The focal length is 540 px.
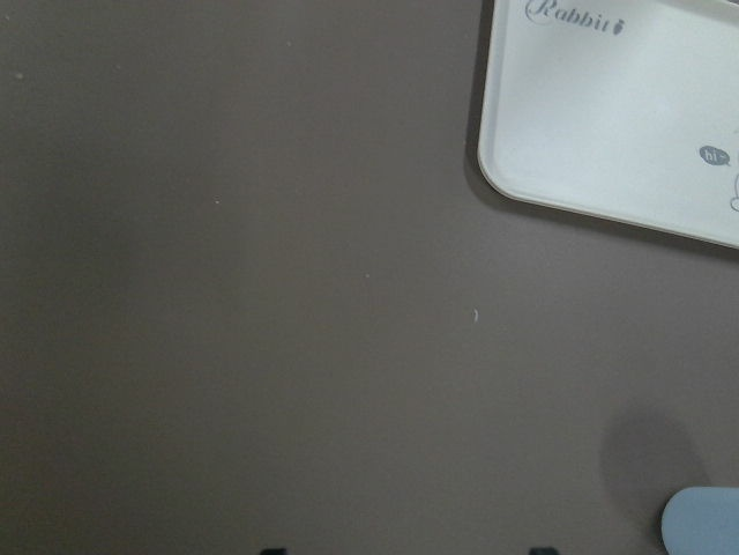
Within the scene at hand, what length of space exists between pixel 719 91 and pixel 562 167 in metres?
0.17

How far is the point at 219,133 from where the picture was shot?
373 millimetres

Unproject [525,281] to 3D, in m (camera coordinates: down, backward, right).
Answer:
(0.001, -0.388, 0.113)

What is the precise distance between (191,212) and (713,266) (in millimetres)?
392

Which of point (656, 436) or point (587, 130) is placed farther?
point (587, 130)

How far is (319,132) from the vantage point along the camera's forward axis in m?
0.39

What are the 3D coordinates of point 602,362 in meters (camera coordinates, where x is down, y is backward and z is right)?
(0.059, -0.385, 0.166)

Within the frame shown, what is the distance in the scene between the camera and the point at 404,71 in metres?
0.41

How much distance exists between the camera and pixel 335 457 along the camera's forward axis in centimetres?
34.1

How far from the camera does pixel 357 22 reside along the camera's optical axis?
40.8cm

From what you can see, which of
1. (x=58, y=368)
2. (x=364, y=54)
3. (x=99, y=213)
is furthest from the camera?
(x=364, y=54)

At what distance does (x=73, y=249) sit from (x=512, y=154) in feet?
1.02

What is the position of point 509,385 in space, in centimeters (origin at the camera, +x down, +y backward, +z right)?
(7.2, -37.0, 9.6)

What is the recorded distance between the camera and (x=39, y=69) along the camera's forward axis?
36.1 cm

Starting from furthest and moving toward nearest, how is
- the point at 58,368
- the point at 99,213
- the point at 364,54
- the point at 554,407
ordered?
the point at 364,54 > the point at 554,407 > the point at 99,213 > the point at 58,368

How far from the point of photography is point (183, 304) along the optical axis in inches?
13.59

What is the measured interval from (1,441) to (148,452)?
0.273 ft

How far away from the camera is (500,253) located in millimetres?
389

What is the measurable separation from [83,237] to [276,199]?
12.5 cm

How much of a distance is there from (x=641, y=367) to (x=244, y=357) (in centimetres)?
28.1

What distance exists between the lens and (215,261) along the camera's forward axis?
0.35 meters

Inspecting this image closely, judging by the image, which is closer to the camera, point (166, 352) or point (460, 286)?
point (166, 352)
